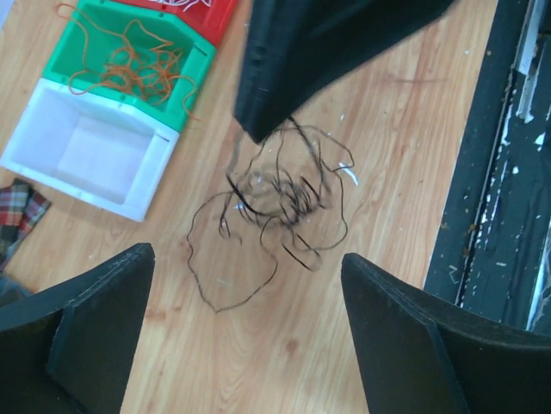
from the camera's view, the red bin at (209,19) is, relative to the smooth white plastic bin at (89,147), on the right.
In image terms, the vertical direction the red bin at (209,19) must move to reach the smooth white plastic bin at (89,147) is down.
